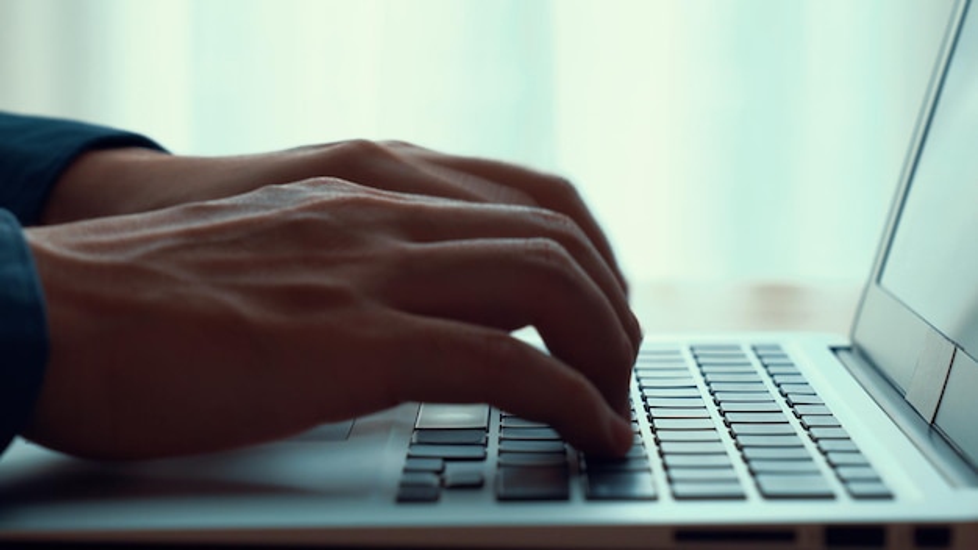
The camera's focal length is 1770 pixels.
How far is the keyboard key seen at 531,483 away from the laptop keyboard seen at 678,447?
Answer:
Straight line: 47 mm.
